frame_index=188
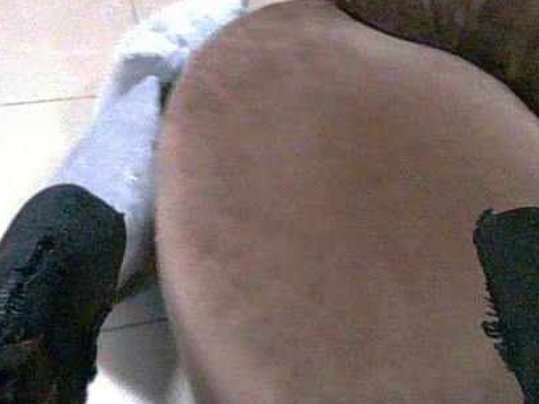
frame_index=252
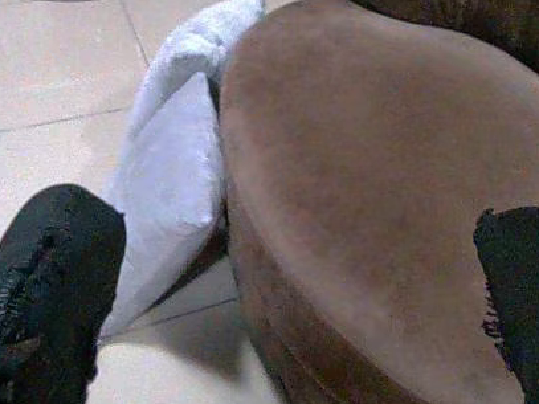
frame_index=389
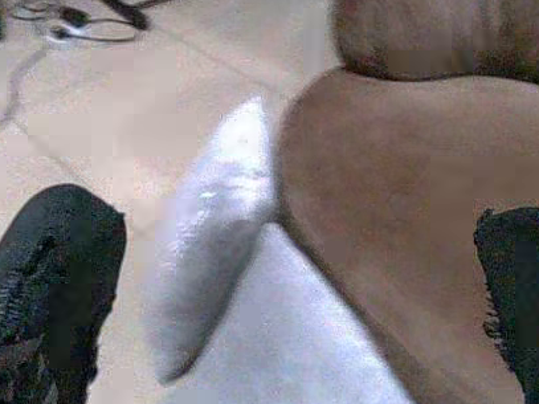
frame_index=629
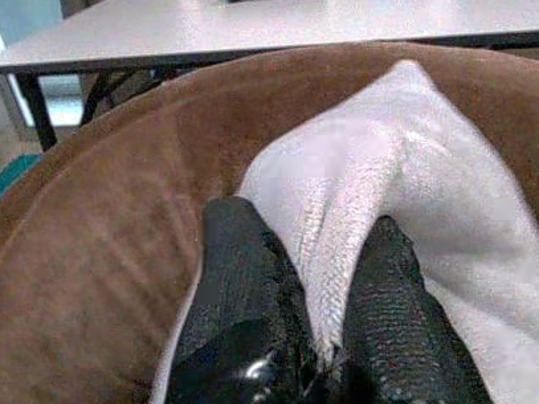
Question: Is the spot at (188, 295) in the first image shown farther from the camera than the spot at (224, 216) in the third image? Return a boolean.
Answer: false

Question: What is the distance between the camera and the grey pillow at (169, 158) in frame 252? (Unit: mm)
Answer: 702 mm

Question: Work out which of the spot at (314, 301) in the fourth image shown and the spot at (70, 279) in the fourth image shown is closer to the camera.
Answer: the spot at (314, 301) in the fourth image shown

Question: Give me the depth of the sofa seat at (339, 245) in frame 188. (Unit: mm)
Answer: 517 mm

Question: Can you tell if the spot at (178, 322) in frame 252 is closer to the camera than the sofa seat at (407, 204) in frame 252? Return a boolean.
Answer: false

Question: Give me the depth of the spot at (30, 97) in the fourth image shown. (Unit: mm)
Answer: 953 mm

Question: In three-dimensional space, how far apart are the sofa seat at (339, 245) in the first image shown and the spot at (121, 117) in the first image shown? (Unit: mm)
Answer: 348 mm

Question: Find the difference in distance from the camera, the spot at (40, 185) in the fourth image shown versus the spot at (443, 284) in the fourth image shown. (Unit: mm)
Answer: 507 mm

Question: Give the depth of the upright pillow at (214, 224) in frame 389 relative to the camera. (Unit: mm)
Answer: 673 mm

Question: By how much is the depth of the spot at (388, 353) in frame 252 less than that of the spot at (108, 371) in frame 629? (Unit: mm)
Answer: 120 mm

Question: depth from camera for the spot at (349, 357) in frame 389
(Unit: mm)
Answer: 550 mm

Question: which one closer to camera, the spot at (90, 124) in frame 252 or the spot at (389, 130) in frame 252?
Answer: the spot at (389, 130) in frame 252

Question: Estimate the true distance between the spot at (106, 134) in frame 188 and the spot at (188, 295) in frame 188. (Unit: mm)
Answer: 282 mm

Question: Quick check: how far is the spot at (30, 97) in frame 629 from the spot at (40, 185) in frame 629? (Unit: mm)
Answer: 414 mm

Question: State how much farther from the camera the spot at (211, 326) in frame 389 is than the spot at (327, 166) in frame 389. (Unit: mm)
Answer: 118 mm

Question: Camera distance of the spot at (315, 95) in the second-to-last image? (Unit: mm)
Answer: 799 mm

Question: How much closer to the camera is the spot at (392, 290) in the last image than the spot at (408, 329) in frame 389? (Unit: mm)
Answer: 481 mm

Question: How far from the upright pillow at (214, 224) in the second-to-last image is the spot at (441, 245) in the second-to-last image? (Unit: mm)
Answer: 269 mm

